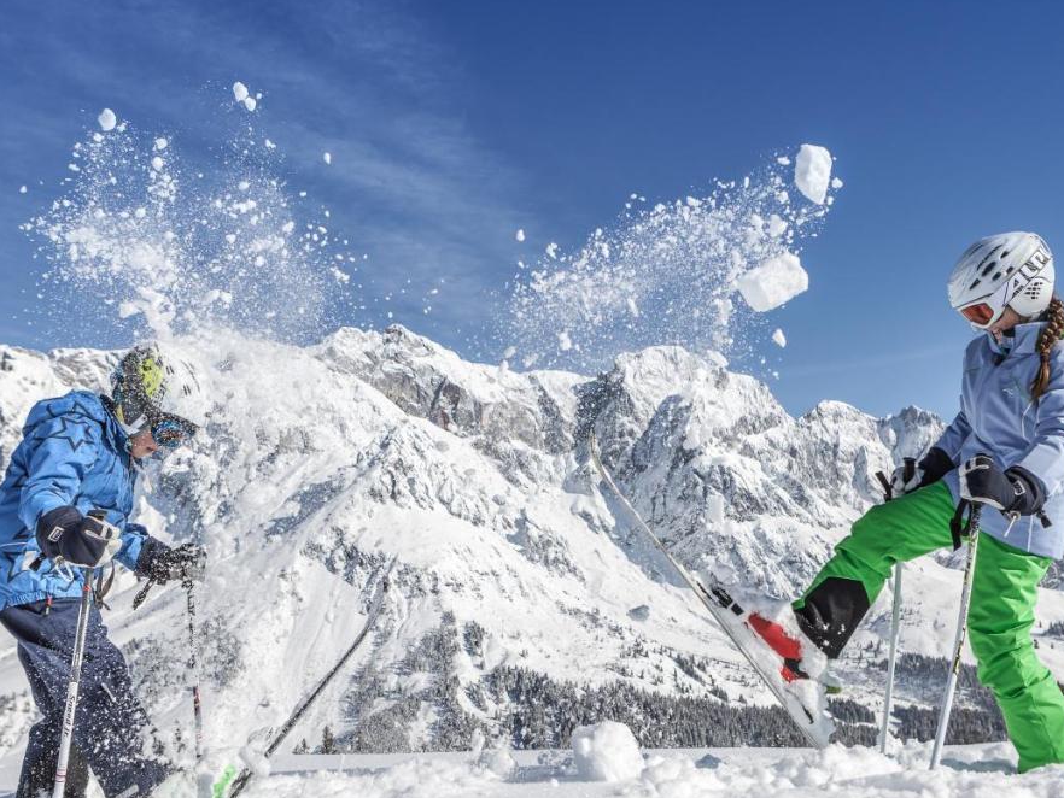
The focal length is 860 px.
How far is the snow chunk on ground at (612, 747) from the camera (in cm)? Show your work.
Endpoints: (572, 752), (642, 752)
True span ≈ 31.1 cm
Span in the image = 642 − 572 = 70 px
Depth = focal length × true span / span in the image = 860 × 31.1 / 70 = 382.1 cm
